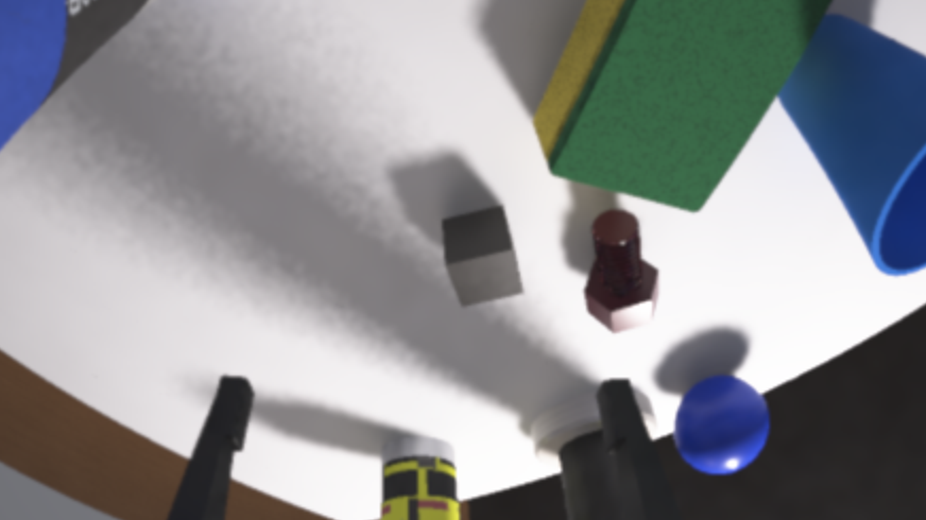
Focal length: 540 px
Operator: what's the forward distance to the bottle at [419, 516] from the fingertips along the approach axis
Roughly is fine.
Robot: It's 42 mm.
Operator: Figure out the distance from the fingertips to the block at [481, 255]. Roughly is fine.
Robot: I'd put it at 85 mm.
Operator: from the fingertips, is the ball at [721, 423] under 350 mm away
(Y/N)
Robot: Y
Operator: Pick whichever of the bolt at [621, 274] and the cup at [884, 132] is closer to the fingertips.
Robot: The bolt is nearest.
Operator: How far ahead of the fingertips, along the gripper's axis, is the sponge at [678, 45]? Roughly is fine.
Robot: I'd say 71 mm.
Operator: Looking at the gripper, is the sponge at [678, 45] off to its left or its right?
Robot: Right, judging by the image.
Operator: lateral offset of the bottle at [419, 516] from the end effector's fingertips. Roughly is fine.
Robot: 8 mm to the left, roughly.
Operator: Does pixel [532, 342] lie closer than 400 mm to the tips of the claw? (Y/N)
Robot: Y
